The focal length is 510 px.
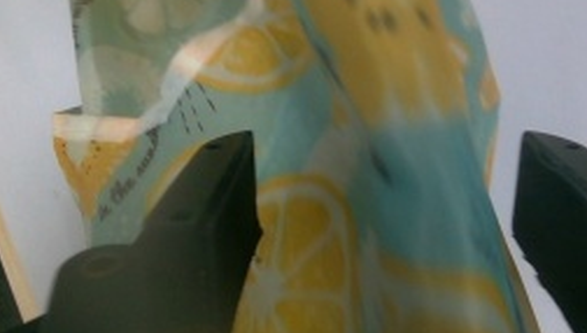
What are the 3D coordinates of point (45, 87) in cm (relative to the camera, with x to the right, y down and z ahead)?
(-15.6, -5.1, 33.2)

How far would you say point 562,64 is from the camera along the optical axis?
28.9 centimetres

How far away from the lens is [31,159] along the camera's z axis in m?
0.333

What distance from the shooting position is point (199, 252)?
7.3 centimetres

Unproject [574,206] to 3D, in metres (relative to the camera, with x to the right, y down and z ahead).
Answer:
(0.045, 0.006, 0.077)

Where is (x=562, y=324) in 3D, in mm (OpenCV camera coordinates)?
(158, 93, 287)

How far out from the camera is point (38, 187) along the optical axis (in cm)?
33.1

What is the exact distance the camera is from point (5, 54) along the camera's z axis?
0.337 metres

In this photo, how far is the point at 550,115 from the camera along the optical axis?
0.290m

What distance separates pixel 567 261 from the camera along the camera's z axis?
0.264ft

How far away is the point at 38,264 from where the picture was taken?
33.1 cm

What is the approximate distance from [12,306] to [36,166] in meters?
0.178

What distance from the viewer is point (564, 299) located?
0.082m
